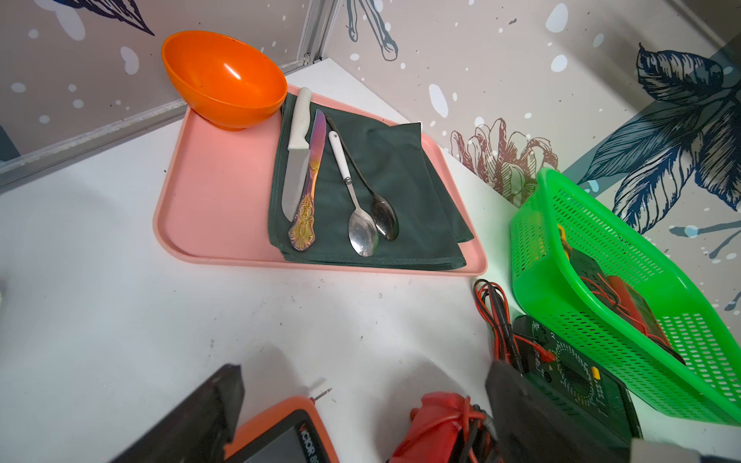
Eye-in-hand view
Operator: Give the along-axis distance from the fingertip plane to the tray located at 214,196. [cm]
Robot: 16.7
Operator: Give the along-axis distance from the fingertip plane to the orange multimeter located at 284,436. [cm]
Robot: 1.6
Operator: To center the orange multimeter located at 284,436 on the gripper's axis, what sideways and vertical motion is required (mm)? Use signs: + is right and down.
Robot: (-45, 72)
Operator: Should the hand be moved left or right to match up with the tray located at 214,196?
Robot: left
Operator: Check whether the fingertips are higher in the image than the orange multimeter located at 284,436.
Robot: yes
